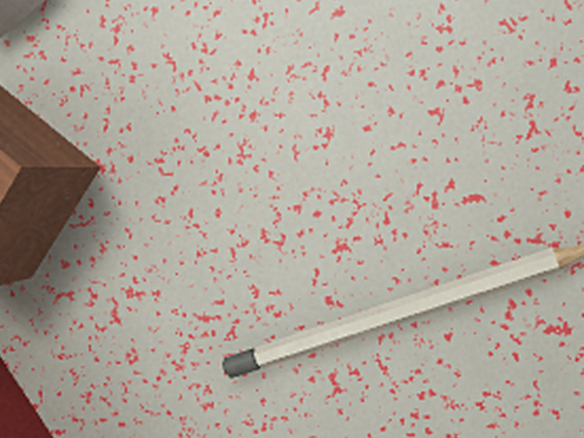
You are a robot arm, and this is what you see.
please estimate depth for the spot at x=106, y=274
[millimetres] The depth is 329 mm.
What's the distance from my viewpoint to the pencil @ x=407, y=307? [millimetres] I'd estimate 292 mm.
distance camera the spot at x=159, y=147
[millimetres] 320 mm, roughly.
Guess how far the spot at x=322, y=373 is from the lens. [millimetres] Roughly 309 mm.
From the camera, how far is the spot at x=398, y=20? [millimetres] 296 mm or so.
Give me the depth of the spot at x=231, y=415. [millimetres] The depth is 320 mm.
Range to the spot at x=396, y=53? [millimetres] Estimated at 297 mm.
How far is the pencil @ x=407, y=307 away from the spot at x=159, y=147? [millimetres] Estimated: 116 mm.
